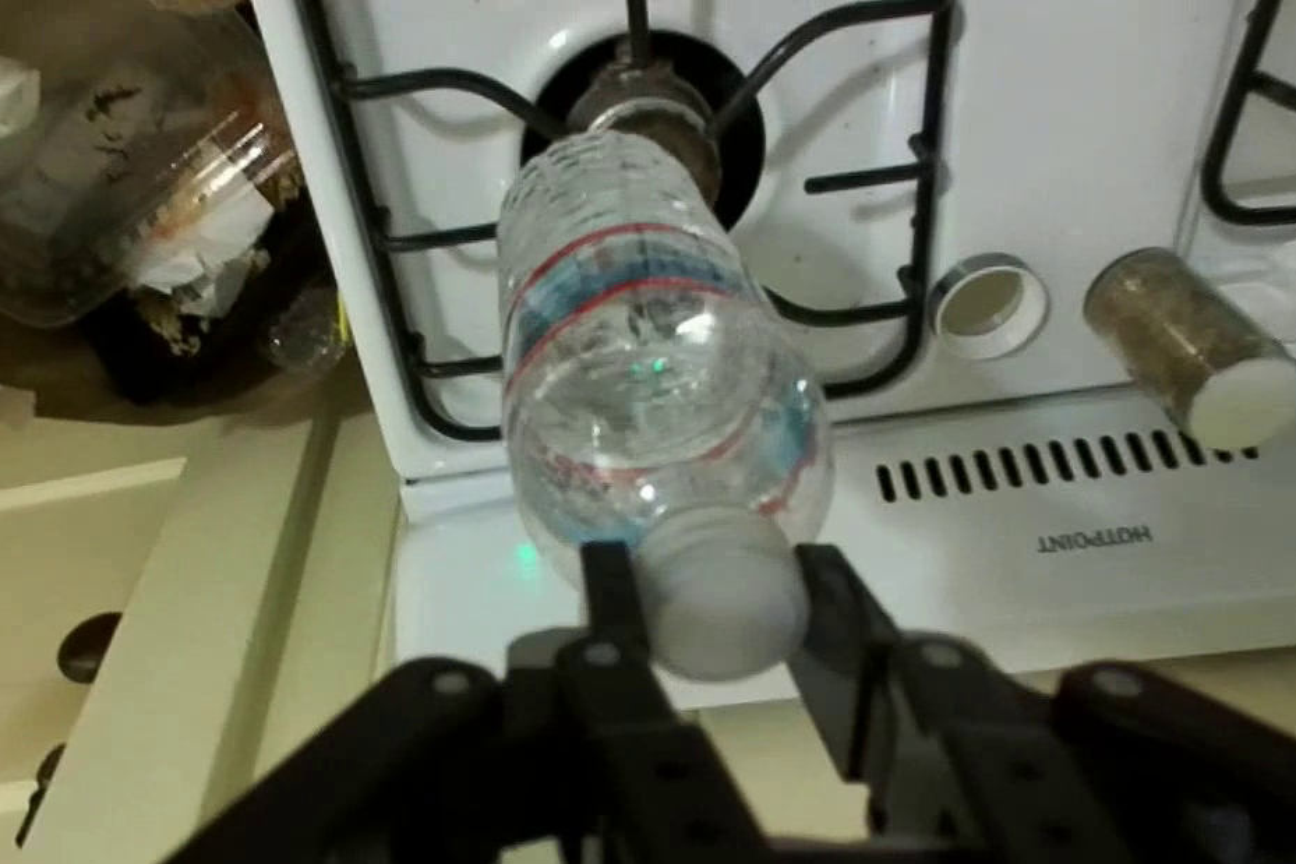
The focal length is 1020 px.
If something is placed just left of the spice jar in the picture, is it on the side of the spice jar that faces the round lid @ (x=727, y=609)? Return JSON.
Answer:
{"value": "yes"}
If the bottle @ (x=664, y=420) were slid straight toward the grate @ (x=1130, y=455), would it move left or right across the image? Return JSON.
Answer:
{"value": "right"}
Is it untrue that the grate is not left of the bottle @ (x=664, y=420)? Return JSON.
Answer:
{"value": "no"}
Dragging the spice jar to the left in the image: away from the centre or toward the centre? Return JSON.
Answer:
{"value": "toward the centre"}
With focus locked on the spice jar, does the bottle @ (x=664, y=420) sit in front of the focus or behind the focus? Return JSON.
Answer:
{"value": "in front of the focus"}
